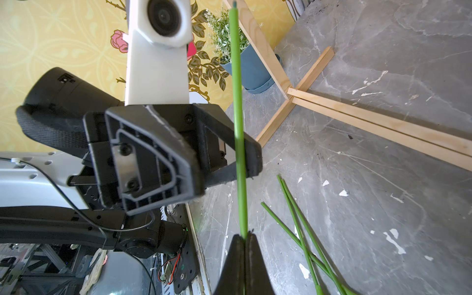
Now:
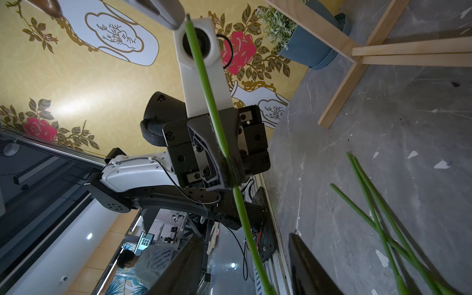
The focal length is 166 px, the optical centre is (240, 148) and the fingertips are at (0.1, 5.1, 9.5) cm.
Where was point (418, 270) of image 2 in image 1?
[331, 277]
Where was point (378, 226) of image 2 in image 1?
[302, 242]
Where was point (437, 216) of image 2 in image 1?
[341, 232]
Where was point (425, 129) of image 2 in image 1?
[333, 165]
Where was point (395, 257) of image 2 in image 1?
[314, 268]
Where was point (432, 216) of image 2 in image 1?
[338, 233]
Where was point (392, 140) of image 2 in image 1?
[311, 169]
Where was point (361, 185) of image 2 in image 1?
[288, 205]
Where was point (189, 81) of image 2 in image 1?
[142, 57]
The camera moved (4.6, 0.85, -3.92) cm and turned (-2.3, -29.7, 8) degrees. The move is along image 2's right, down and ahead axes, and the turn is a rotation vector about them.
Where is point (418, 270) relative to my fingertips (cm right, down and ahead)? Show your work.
Same point in image 1: (331, 277)
Lens distortion: small
With the camera's turn undone = (331, 277) rotated by (2.3, 29.7, -8) degrees = (538, 322)
Shift in x = 538 - 418 = 120 px
Pixels from centre = 538 - 240 = 298 px
Depth = (focal length * move right - pixels from centre * move ahead) / shift = (166 * 4.6 - 298 * (-3.92)) / 120 = (763.6 - (-1168.16)) / 120 = 1931.76 / 120 = 16.1 cm
Right of the camera: about 17.3 cm
Down from the camera: about 11.1 cm
From the fingertips = (right, down, depth) - fingertips = (17.3, 11.1, 16.1) - (0.1, 5.1, 9.5) = (17.2, 6.0, 6.6) cm
Between the fingers? no
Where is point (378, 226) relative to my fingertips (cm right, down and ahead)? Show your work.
Same point in image 1: (302, 242)
Lens distortion: small
With the camera's turn undone = (302, 242) rotated by (2.3, 29.7, -8) degrees = (457, 255)
Shift in x = 457 - 378 = 79 px
Pixels from centre = 457 - 240 = 217 px
Depth = (focal length * move right - pixels from centre * move ahead) / shift = (166 * 4.6 - 217 * (-3.92)) / 79 = (763.6 - (-850.64)) / 79 = 1614.24 / 79 = 20.4 cm
Right of the camera: about 16.8 cm
Down from the camera: about 9.0 cm
From the fingertips = (right, down, depth) - fingertips = (16.8, 9.0, 20.4) - (0.1, 5.1, 9.5) = (16.7, 3.9, 10.9) cm
Between the fingers? no
